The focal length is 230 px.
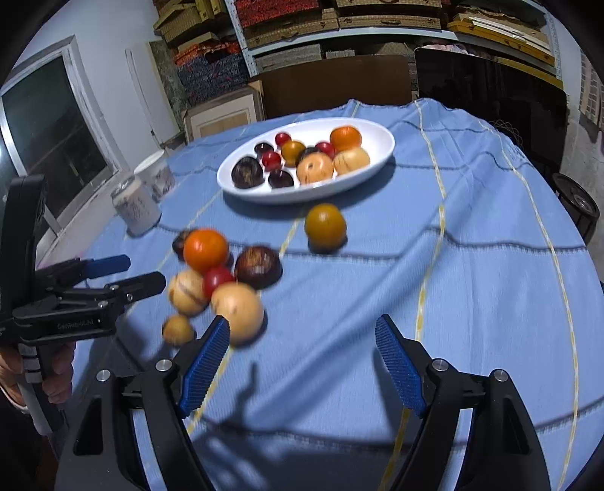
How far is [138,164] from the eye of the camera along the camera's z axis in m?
1.127

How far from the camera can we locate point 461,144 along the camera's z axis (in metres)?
0.292

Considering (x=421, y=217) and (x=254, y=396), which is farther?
(x=421, y=217)

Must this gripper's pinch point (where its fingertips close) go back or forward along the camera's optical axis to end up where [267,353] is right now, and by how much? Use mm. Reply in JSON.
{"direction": "forward", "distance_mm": 28}

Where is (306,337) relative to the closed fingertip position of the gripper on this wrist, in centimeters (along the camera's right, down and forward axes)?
(0.1, 2.1, 3.0)

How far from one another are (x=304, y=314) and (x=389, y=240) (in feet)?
0.333

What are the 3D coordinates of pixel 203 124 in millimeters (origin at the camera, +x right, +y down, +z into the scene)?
(-669, -891, 1268)

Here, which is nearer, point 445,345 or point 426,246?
point 445,345

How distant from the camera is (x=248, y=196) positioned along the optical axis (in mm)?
243

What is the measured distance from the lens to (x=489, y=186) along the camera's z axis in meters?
0.201

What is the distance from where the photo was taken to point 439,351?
0.416 ft

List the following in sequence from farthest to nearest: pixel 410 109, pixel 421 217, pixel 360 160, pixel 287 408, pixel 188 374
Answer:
1. pixel 410 109
2. pixel 360 160
3. pixel 421 217
4. pixel 287 408
5. pixel 188 374

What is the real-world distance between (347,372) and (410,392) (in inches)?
2.84

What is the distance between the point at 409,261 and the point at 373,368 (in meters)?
0.079

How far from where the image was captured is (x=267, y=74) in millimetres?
1017

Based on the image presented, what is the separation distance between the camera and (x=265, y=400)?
5.21 inches

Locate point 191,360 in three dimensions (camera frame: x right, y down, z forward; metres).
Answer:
(-0.043, 0.040, 0.075)

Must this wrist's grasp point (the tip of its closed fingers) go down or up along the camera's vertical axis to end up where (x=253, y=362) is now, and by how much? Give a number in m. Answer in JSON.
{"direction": "down", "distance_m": 0.039}

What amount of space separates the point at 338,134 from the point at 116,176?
1.451 meters

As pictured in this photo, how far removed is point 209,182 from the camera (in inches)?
14.74

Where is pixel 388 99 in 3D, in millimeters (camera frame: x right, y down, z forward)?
(447, -830, 956)

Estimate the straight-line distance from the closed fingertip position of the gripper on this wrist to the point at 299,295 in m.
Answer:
0.055

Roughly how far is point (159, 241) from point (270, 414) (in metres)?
0.281

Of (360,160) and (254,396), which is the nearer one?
(254,396)

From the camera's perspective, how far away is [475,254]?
16.4 cm

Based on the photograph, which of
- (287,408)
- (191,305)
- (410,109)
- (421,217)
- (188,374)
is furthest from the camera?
(410,109)

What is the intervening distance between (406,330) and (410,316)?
11mm
